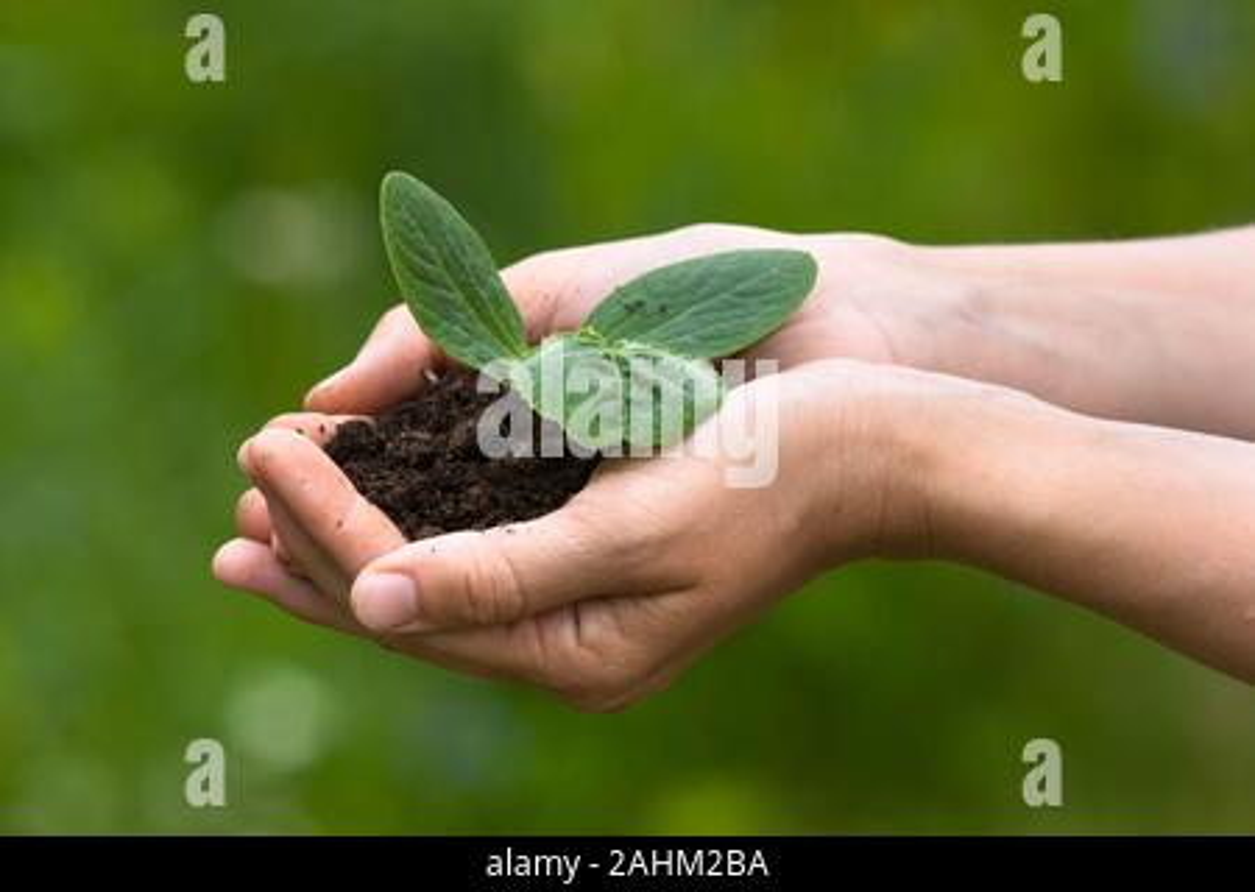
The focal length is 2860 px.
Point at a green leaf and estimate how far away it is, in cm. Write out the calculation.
Location: (709, 302)
Edges: (587, 327), (812, 280)
Apparent span = √((812 - 587)² + (327 - 280)²) = 230 px
True span ≈ 5.8 cm
Distance = focal length · true span / apparent span = 2860 · 5.8 / 230 = 72.1 cm
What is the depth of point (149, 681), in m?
0.924
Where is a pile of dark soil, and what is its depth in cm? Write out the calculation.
Location: (450, 464)
Edges: (327, 444), (581, 486)
Apparent span = √((581 - 327)² + (486 - 444)²) = 257 px
True span ≈ 6.2 cm
Distance = focal length · true span / apparent span = 2860 · 6.2 / 257 = 69.0 cm
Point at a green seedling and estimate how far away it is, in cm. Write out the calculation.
Location: (609, 347)
Edges: (397, 280), (765, 335)
Apparent span = √((765 - 397)² + (335 - 280)²) = 372 px
True span ≈ 9.2 cm
Distance = focal length · true span / apparent span = 2860 · 9.2 / 372 = 70.7 cm
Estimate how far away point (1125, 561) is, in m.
0.666
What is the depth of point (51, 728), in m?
0.908
